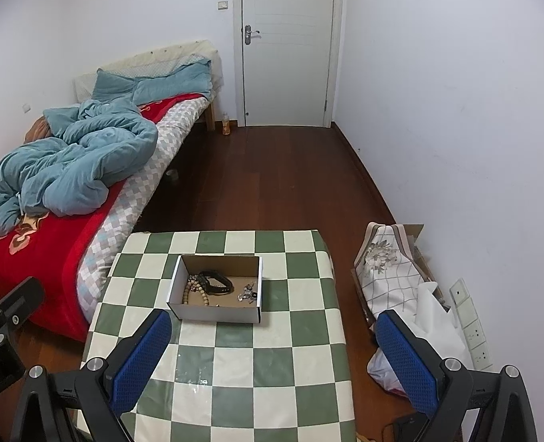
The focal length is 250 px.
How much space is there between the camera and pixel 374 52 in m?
1.255

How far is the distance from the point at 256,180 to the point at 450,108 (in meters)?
1.262

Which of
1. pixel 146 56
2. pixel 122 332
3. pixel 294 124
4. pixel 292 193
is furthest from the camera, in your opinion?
pixel 294 124

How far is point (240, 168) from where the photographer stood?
5.846 ft

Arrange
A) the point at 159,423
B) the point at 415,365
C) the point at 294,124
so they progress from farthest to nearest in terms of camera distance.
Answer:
the point at 294,124
the point at 159,423
the point at 415,365

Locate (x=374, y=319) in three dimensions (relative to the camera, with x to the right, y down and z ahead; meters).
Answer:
(0.363, 0.340, 0.762)

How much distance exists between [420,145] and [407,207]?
325 millimetres

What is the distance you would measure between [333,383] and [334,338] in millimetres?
96

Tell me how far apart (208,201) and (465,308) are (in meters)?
1.446

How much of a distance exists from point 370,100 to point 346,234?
95.7 centimetres

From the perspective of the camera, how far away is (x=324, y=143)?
7.010 feet

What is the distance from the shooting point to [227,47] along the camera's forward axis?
70.91 inches

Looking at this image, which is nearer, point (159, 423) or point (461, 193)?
point (159, 423)

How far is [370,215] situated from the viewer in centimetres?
143.2

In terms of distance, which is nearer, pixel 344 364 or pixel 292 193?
pixel 344 364

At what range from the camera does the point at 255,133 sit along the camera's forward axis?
7.439ft

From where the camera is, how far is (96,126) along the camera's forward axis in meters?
0.928

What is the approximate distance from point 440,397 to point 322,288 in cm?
49.7

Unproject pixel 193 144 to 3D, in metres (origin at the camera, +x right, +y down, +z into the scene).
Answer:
(-0.717, -0.708, 2.103)

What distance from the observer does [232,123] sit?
2356mm

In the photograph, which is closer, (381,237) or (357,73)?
(381,237)

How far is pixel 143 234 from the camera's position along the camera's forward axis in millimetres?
654

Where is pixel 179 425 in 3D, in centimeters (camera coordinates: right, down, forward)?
(-16.9, 36.1, 30.2)
